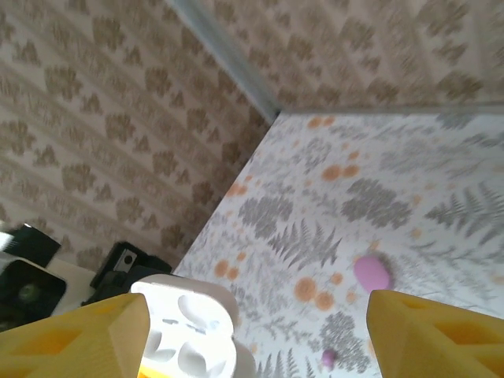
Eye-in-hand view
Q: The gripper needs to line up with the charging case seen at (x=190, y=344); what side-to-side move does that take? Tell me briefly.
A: Maybe 1 in left.
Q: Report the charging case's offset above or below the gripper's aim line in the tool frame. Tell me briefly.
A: Just 2 in down.
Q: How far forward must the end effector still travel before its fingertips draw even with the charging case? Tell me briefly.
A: Estimated 1 in.
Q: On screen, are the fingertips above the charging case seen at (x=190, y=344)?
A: Yes.
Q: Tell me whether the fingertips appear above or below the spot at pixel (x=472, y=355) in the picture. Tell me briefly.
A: The fingertips appear above the spot at pixel (x=472, y=355) in the picture.
